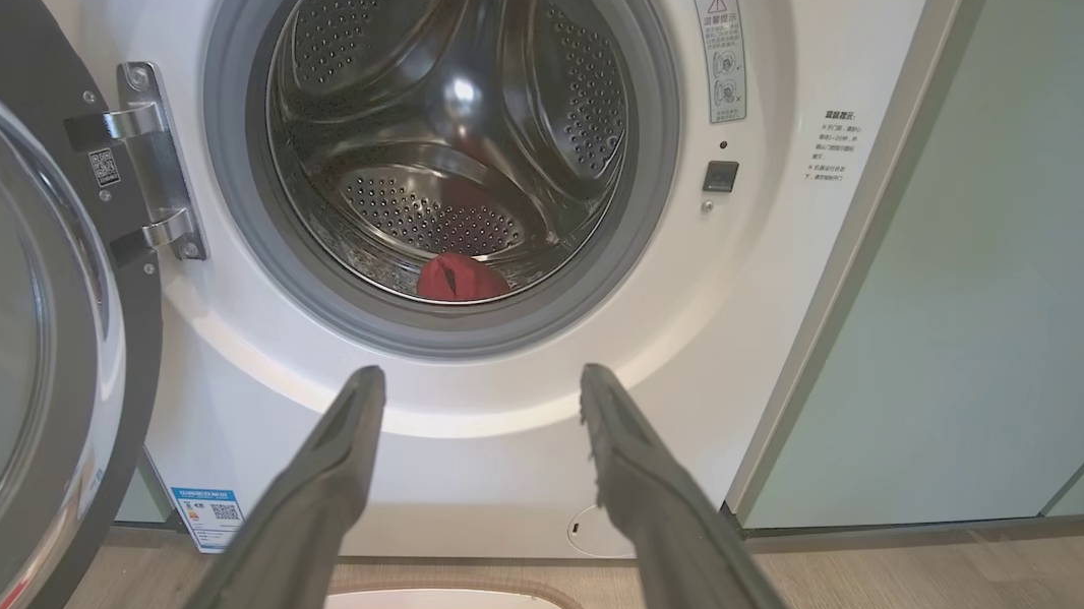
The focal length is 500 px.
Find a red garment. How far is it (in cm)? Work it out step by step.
Pixel: (457, 278)
Endpoints: (420, 274), (504, 280)
Size in the image = √((504 - 420)² + (280 - 274)²) = 84 px
Actual size ≈ 6.9 cm
Distance from the camera = focal length × actual size / size in the image = 500 × 6.9 / 84 = 41.1 cm
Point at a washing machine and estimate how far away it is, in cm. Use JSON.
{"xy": [272, 150], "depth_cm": 35.4}
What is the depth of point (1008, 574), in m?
0.61
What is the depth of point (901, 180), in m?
0.35
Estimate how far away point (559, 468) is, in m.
0.50
